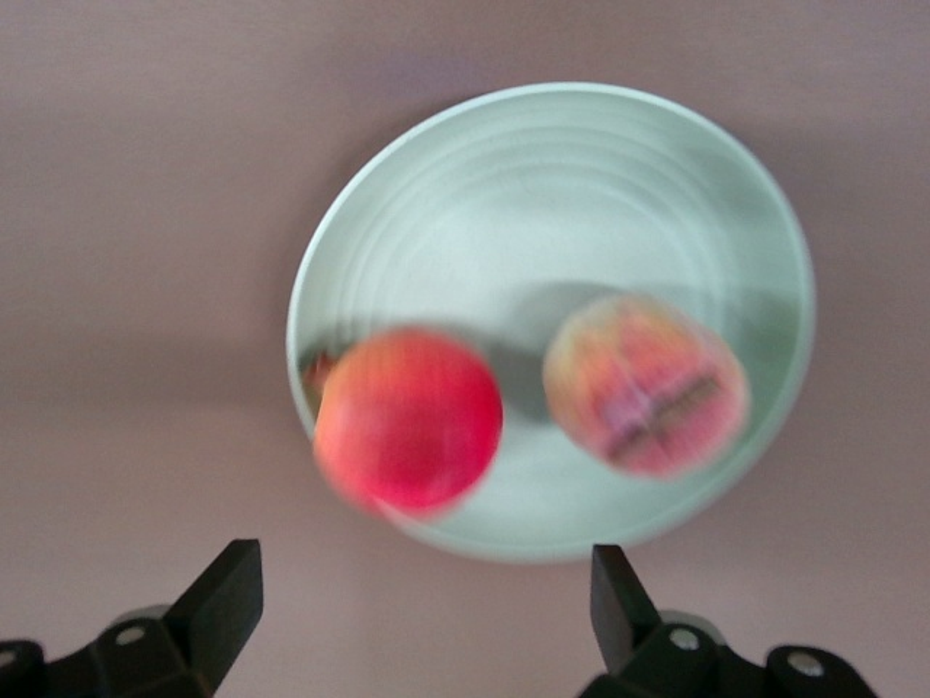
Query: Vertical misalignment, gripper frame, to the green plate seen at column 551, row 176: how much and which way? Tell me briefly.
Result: Roughly 124 mm up.
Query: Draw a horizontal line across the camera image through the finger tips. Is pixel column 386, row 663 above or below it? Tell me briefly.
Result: Pixel column 386, row 663 appears below the finger tips in the camera image.
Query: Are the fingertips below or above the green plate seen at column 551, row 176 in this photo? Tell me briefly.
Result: In the photo, the fingertips are below the green plate seen at column 551, row 176.
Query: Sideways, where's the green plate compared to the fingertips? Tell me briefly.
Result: 46 mm to the right, more or less.
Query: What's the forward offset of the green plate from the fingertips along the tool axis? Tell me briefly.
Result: Close to 86 mm.
